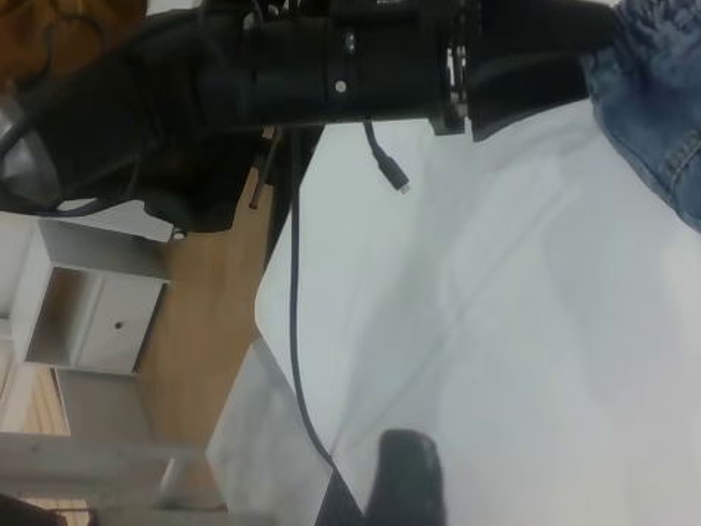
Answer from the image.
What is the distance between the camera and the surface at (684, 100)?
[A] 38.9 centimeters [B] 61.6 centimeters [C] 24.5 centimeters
A
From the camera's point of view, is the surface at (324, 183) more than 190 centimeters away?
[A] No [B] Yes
A
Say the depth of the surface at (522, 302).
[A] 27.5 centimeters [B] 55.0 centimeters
B
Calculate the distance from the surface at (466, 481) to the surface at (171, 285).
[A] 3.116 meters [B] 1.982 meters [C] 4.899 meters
A
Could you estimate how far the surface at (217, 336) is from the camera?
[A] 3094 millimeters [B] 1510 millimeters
A
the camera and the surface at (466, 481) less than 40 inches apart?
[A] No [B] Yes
B
